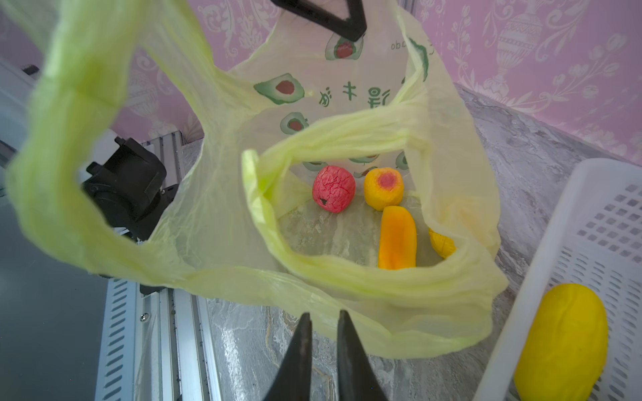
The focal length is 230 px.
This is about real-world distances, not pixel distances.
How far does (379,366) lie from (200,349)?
211 mm

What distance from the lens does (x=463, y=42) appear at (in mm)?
591

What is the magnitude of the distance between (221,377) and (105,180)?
246 millimetres

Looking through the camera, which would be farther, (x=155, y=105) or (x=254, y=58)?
(x=155, y=105)

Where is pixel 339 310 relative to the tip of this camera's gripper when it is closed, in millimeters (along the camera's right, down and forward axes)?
(15, 42, 99)

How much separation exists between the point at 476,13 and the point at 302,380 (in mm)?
761

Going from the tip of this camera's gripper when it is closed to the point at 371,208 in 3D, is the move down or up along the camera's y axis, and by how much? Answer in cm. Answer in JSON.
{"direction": "up", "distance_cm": 3.0}

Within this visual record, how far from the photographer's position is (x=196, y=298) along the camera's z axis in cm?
31.2

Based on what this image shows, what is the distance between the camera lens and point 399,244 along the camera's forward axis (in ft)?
0.935

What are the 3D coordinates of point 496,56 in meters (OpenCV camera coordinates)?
(0.416, -0.309, 0.537)

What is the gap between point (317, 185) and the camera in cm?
35.5

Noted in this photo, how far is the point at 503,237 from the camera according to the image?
1.075ft

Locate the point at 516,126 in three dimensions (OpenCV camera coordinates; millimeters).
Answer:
(413, -137, 480)

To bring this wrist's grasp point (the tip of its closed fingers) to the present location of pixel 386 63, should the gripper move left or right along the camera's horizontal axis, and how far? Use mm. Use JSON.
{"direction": "right", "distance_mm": 62}

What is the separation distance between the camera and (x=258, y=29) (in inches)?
21.33

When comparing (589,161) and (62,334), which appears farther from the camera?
(62,334)

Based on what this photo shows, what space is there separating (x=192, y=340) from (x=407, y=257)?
0.931ft

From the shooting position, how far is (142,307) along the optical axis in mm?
309

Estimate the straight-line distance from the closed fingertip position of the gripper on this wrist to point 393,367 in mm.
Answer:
211

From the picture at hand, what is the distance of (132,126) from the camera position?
535 mm

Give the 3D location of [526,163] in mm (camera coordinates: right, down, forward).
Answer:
(374, -54, 412)

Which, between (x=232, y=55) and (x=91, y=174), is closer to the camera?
(x=91, y=174)

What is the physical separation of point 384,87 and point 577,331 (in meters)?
0.275

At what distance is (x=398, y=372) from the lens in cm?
24.2

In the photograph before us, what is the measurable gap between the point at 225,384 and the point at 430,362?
227 millimetres

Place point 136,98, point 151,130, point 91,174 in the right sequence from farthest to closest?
point 151,130 > point 136,98 > point 91,174

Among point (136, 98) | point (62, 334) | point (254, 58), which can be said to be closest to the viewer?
point (254, 58)
